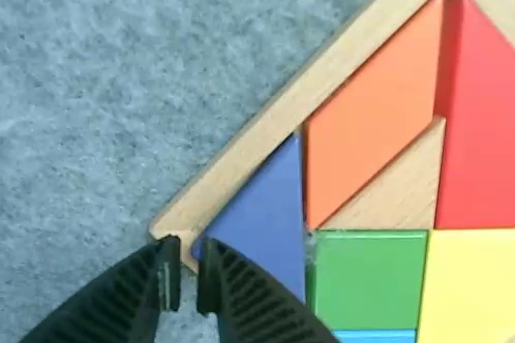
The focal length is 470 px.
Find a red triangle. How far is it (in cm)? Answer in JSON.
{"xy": [488, 121], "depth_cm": 13.3}
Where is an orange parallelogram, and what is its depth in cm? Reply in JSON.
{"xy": [374, 112], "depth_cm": 13.4}
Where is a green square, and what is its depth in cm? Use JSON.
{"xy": [369, 278], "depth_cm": 14.6}
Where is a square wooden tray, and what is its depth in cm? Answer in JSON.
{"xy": [230, 157], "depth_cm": 13.8}
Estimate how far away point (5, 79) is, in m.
0.140
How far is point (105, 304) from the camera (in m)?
0.096
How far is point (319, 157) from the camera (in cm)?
13.7
